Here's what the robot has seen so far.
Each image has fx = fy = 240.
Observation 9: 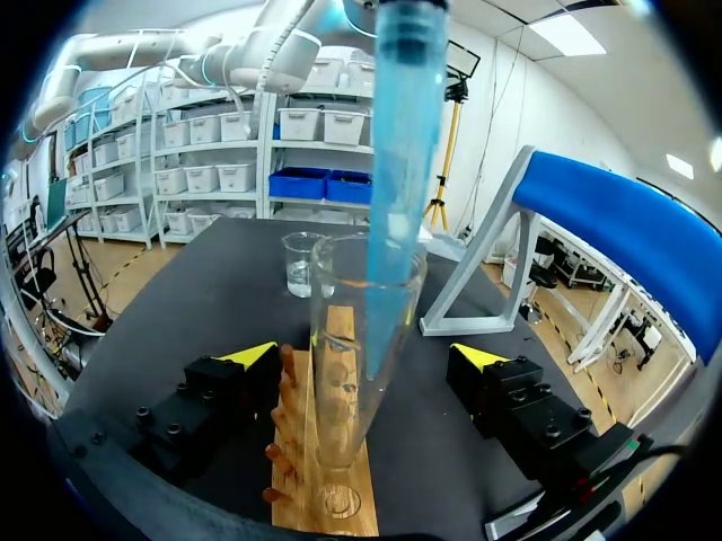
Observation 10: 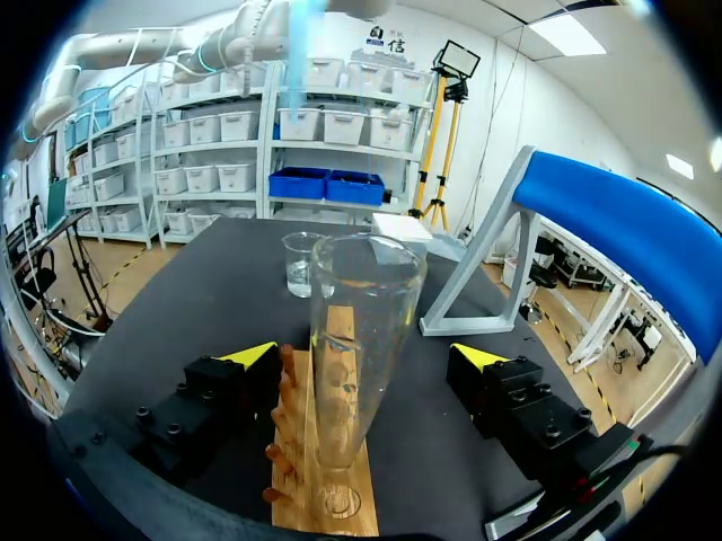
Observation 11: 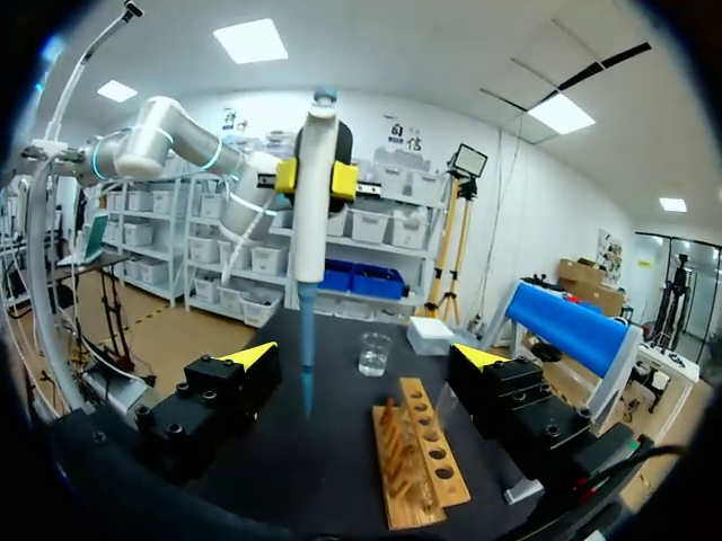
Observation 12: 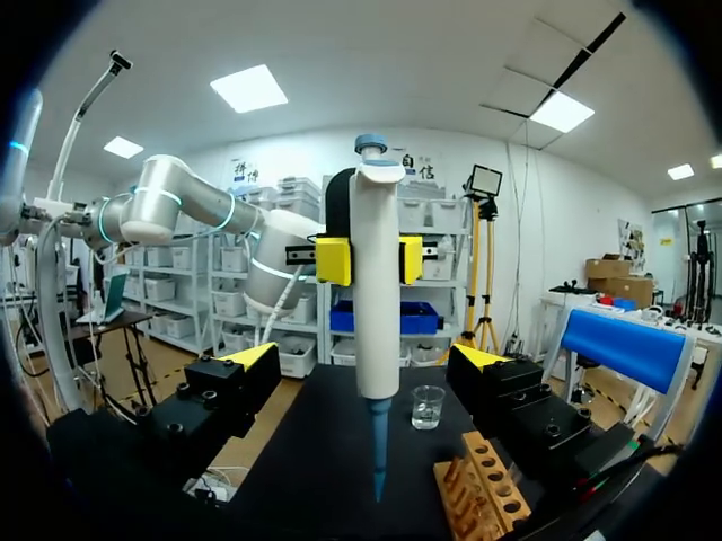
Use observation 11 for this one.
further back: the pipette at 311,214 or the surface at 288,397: the surface at 288,397
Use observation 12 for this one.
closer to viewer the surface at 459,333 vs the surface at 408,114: the surface at 459,333
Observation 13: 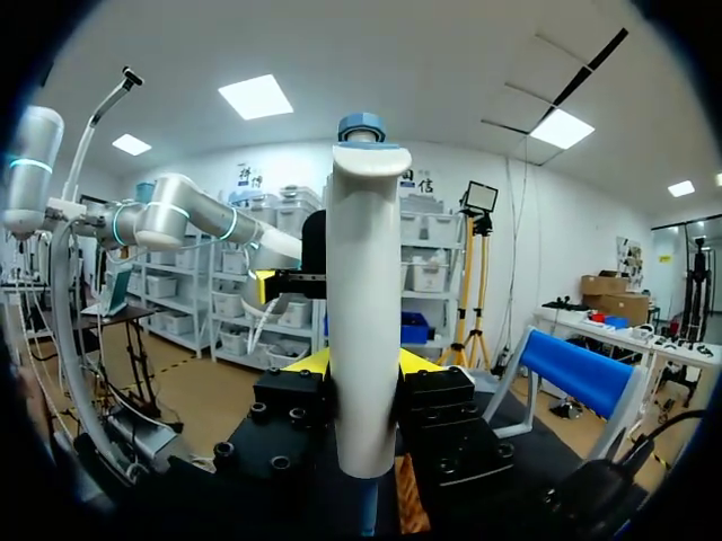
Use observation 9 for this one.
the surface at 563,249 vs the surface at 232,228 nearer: the surface at 232,228
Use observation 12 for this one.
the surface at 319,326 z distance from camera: 1877 millimetres
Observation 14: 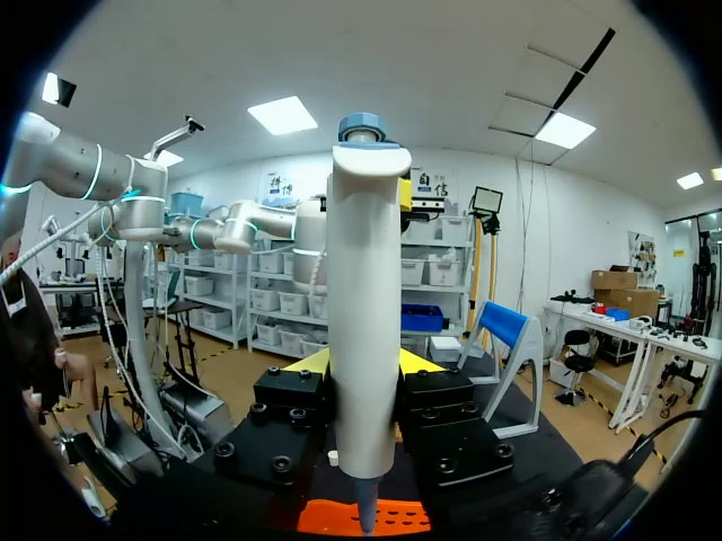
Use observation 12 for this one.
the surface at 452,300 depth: 2232 millimetres
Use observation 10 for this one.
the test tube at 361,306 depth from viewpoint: 63 millimetres
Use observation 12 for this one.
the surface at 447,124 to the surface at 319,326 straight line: 2449 millimetres
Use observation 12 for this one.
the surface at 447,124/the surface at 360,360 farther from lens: the surface at 447,124
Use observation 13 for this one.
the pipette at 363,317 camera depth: 70 millimetres
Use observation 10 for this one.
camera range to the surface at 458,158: 2108 millimetres
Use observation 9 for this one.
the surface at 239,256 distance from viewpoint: 426 millimetres
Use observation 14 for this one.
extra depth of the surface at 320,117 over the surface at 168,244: 1430 millimetres
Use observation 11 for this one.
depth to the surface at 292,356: 510 millimetres
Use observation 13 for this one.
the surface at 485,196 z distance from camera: 1646 millimetres
